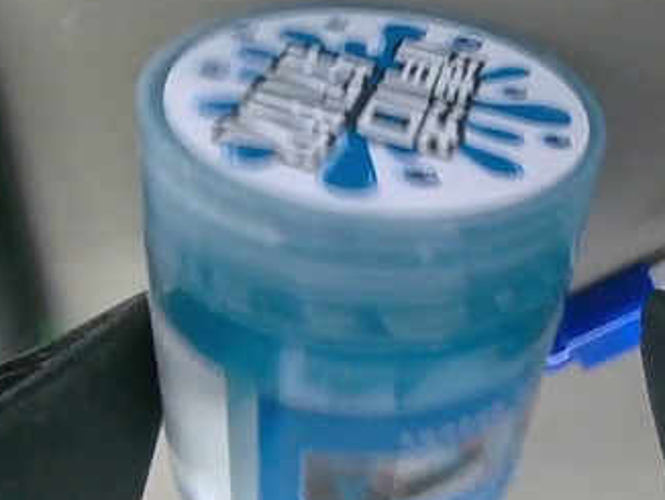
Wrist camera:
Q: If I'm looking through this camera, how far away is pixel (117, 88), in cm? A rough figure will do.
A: 15 cm
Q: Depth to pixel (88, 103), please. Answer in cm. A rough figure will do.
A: 15 cm
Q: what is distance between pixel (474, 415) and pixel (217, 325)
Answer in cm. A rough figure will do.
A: 4 cm
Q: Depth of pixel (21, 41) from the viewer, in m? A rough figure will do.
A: 0.14 m
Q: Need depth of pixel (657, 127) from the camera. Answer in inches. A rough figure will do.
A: 6 in
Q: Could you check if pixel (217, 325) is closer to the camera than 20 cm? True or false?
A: True
